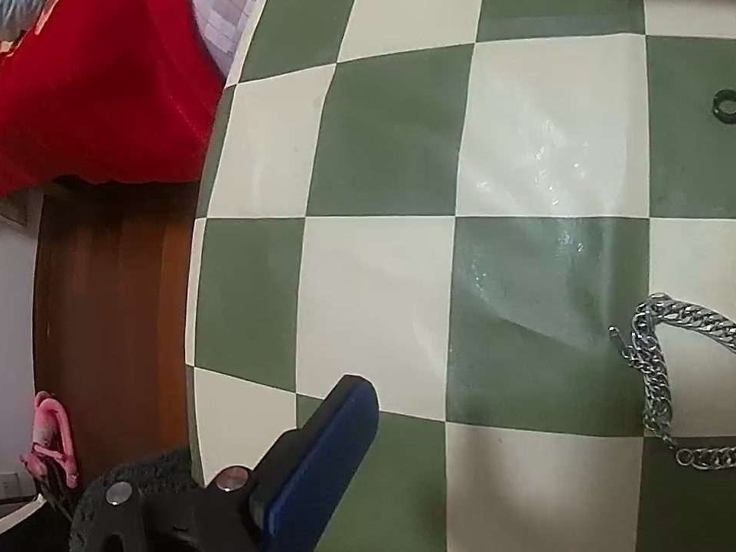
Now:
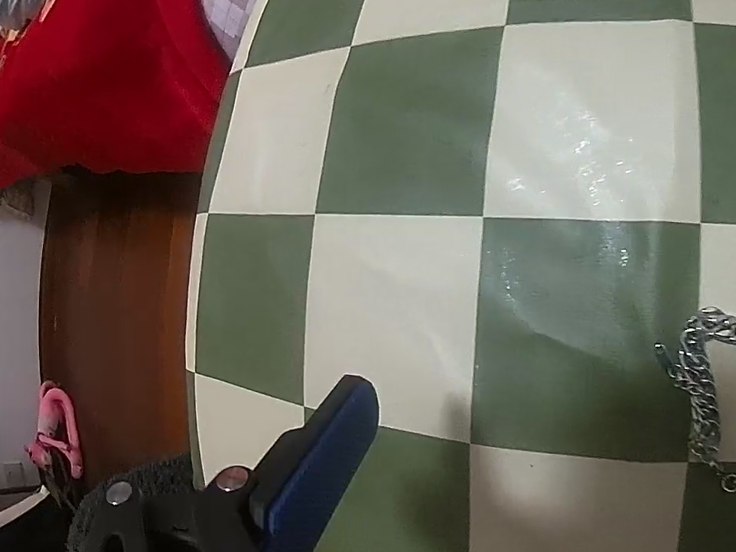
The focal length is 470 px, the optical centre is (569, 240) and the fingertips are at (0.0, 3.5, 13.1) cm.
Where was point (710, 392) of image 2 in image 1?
[661, 371]
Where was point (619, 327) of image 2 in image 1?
[576, 313]
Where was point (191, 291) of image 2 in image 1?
[191, 291]
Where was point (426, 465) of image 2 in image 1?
[405, 444]
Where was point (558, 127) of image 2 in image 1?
[522, 134]
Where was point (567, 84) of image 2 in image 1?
[530, 95]
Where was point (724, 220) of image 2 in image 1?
[672, 215]
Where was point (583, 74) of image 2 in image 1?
[544, 86]
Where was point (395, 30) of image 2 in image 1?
[377, 48]
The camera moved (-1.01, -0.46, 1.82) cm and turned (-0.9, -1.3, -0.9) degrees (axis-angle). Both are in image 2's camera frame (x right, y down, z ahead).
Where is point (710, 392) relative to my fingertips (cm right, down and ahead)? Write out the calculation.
Same point in image 1: (661, 371)
Lens distortion: too large to triangulate
Depth by eye ≈ 14.3 cm
Right of the camera ≈ 4.6 cm
Down from the camera ≈ 4.9 cm
From the fingertips = (right, down, depth) - fingertips = (4.6, 4.9, 14.3) - (0.0, 3.5, 13.1) = (4.6, 1.4, 1.2) cm
Between the fingers? maybe
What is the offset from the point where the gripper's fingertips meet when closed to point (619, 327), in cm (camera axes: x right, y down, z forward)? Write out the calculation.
Same point in image 1: (576, 313)
Lens distortion: small
Without the rotation = (576, 313) rotated by (0.9, 1.3, 0.9) degrees = (586, 306)
Shift in x = 586 - 619 = -33 px
Pixels from centre = 586 - 569 = 17 px
Depth = (focal length * move right - pixels from centre * move ahead) / shift = (470 * (-1.01) - 17 * 1.82) / (-33) = (-474.7 - 30.94) / (-33) = -505.64 / (-33) = 15.3 cm
Right of the camera = (x - centre x) * depth / focal length = (619 - 569) * 15.3 / 470 = 1.6 cm
Down from the camera = (y - centre y) * depth / focal length = (327 - 240) * 15.3 / 470 = 2.8 cm
From the fingertips = (right, down, depth) - fingertips = (1.6, 2.8, 15.3) - (0.0, 3.5, 13.1) = (1.6, -0.7, 2.2) cm
Between the fingers? no
